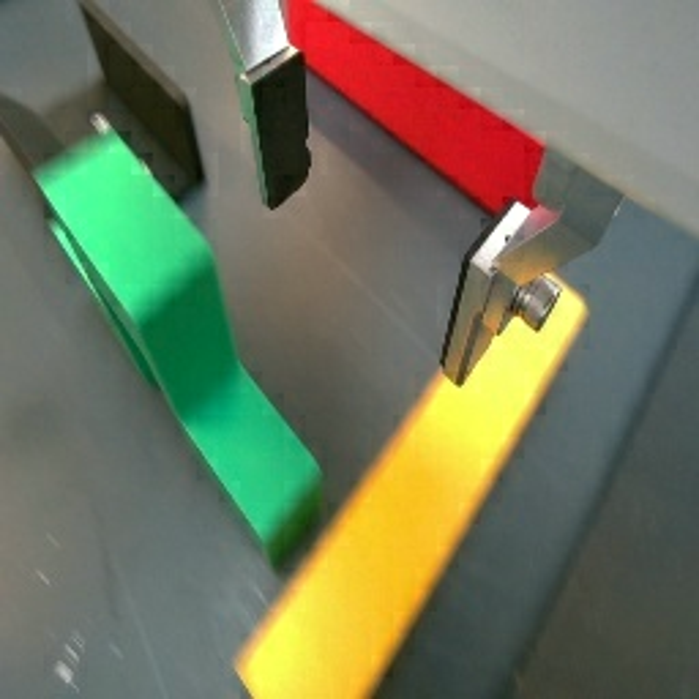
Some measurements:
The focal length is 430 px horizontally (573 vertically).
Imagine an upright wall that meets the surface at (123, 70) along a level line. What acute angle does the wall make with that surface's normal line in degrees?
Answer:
85
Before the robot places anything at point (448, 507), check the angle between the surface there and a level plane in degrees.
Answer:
1
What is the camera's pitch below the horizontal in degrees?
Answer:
58
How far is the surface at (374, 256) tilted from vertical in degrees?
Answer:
90
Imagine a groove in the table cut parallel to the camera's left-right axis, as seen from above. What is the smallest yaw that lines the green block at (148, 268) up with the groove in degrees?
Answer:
48
